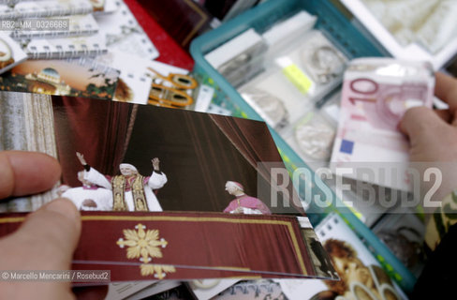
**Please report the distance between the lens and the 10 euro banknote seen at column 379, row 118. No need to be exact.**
0.25 metres.

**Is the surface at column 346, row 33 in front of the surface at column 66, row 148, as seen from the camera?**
No.

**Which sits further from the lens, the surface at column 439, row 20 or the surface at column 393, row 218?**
The surface at column 439, row 20.

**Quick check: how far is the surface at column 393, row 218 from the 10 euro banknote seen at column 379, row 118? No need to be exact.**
0.05 metres.

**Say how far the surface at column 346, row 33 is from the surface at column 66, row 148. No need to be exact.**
0.19 metres.

